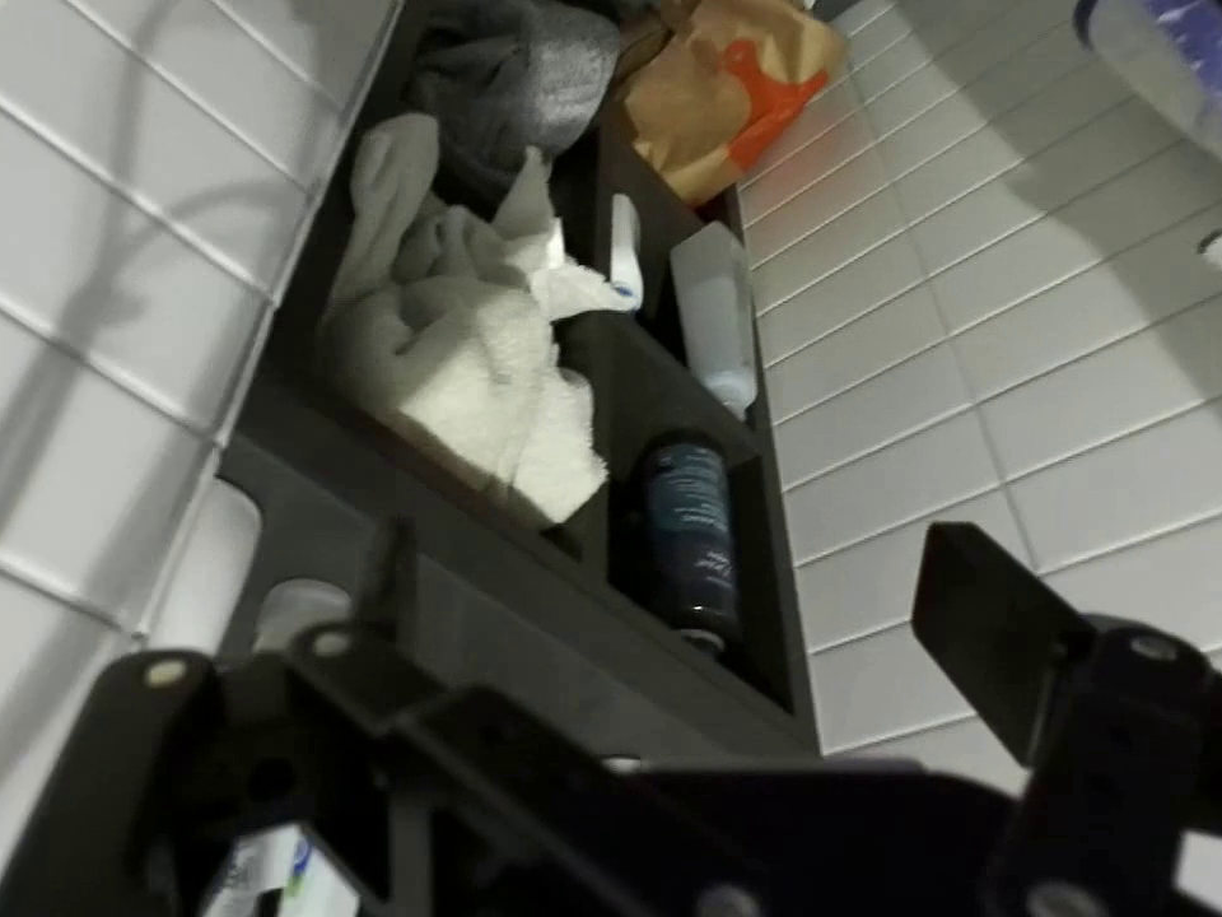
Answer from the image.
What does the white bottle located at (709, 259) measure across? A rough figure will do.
67 mm

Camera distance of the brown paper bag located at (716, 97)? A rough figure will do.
915 mm

